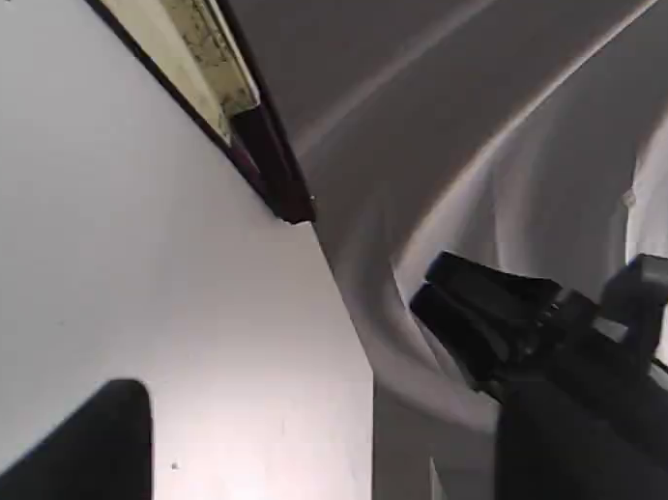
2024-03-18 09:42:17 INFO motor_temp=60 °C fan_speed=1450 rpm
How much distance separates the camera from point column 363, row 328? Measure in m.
2.19 m
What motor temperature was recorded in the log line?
The recorded motor temperature was 60 °C.
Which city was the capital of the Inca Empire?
The capital of the Inca Empire was Cusco.
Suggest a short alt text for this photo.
Robot gripper beside a white tabletop
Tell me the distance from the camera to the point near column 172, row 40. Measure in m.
0.48 m
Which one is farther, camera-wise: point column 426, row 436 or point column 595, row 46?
point column 426, row 436
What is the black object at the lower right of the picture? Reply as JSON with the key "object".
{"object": "robot gripper"}
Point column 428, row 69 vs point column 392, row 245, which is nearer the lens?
point column 428, row 69
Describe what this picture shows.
A black gripper reaches in beside a plain white surface, with a dark-edged object with a pale yellowish panel lying at the top and a grey background marked by curved streaks of light.
